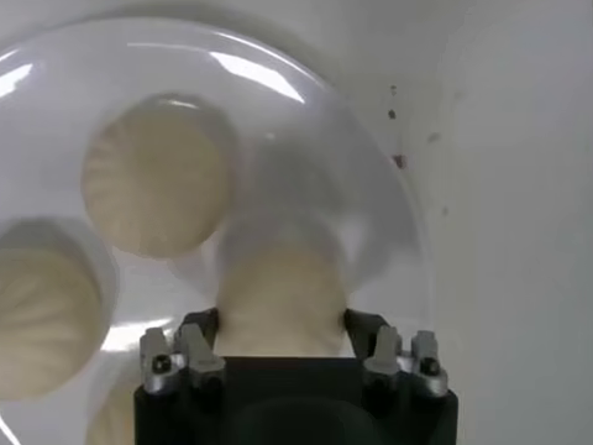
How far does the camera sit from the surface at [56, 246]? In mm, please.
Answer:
About 223 mm
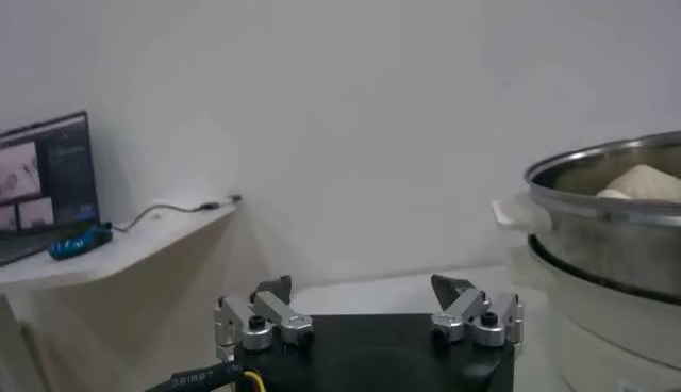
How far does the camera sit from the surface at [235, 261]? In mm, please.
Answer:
About 767 mm
